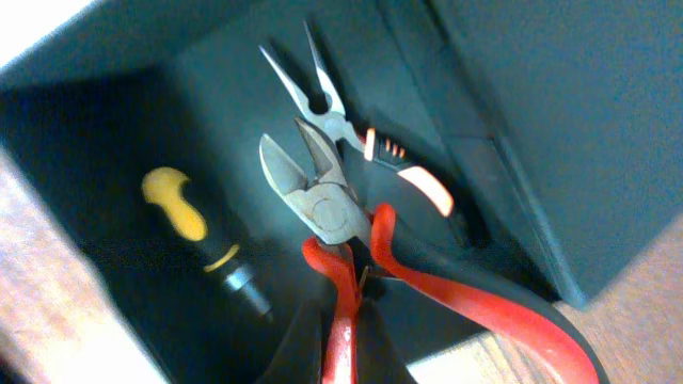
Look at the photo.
Question: Looking at this photo, is the point at <40, 107> farther from the camera than the point at <275, 195>? Yes or no?
Answer: no

Question: The point at <534, 278> is how far from the camera (cm)? Digits only.
Answer: 15.9

Question: Work out how far the point at <360, 177> is from the camera's viewpoint. In cm, please. Digits only.
Answer: 21.5

Question: I'm wondering how far the point at <40, 107> is from the point at <527, 358>. In cm, please. Digits only.
Answer: 32.3

Question: Is the point at <527, 358> farther from the camera than the point at <417, 174>, or is it the other way around?
Answer: point at <527, 358>

Question: I'd like the distance from the camera to the point at <259, 351>. In cm, please. Digits only.
Answer: 22.4

Question: Tell me the distance between the point at <259, 351> and the point at <534, 278>. In cm, please. Digits only.
Answer: 16.8

